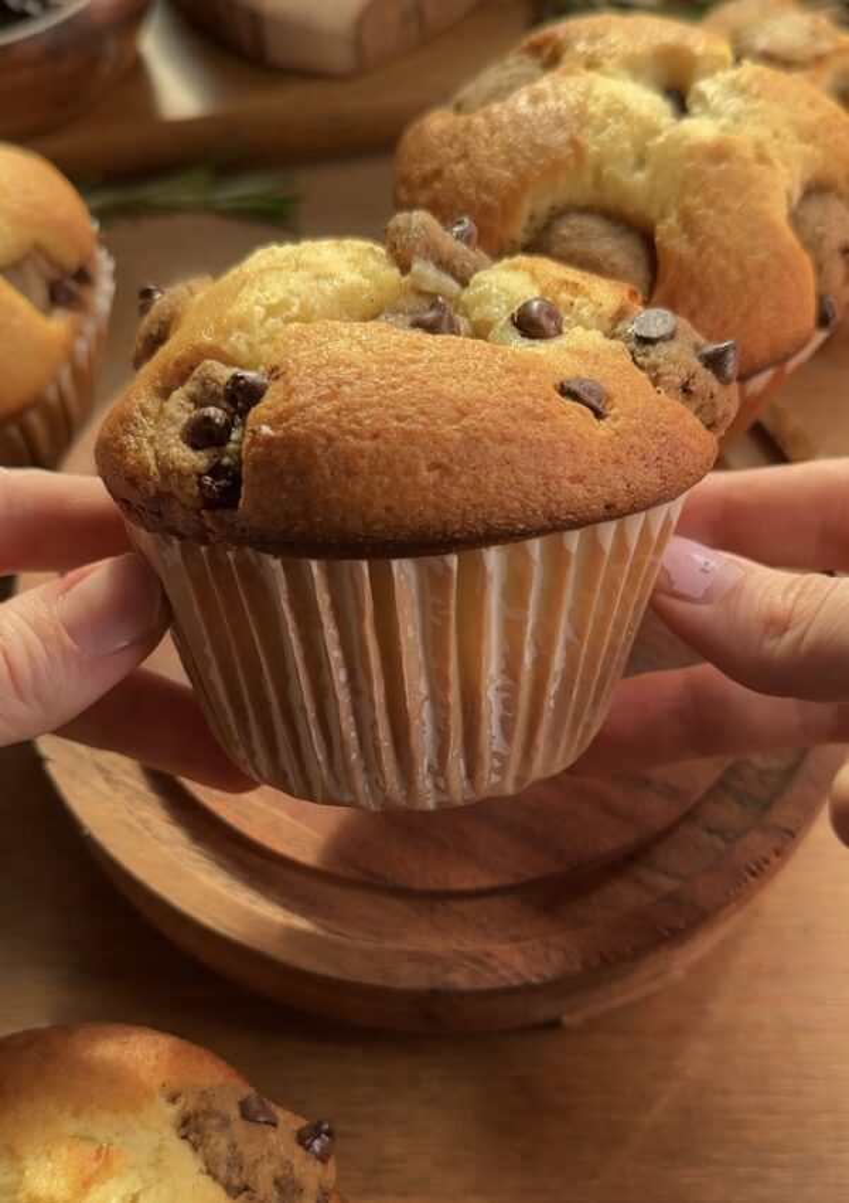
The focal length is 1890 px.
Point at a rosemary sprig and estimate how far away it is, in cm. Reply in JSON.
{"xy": [200, 194], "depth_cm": 44.8}
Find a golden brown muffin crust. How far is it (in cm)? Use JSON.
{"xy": [415, 408], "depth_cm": 22.9}
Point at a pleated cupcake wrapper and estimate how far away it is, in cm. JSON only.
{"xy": [411, 657], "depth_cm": 25.6}
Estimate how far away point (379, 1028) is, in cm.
29.7
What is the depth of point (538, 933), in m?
0.292
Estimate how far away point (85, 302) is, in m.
0.372
